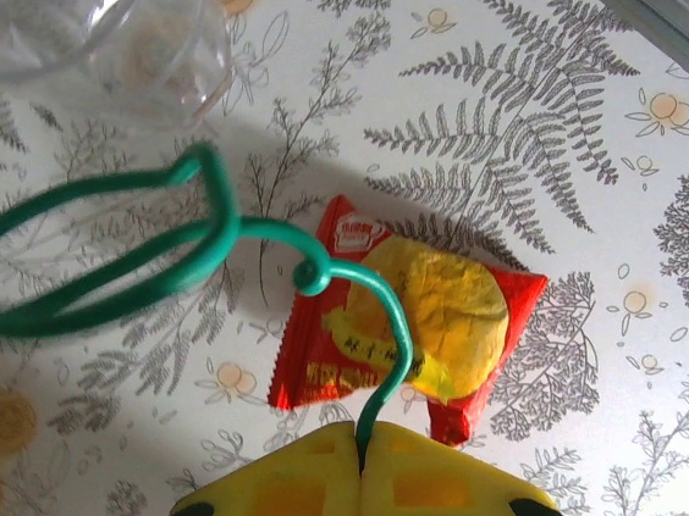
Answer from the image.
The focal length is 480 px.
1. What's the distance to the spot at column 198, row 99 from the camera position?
205 millimeters
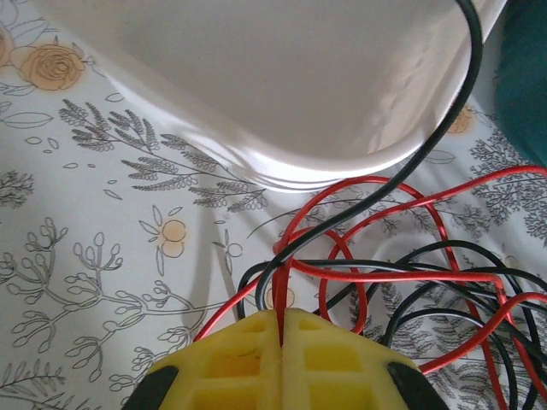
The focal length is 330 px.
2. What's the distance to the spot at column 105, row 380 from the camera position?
134 millimeters
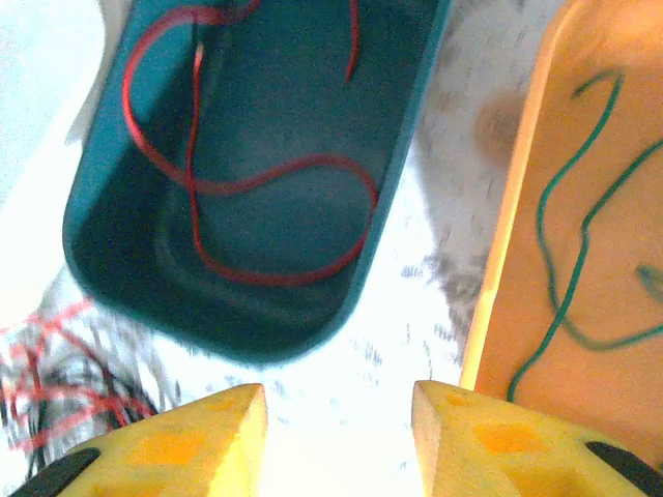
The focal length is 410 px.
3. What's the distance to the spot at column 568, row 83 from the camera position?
210 millimeters
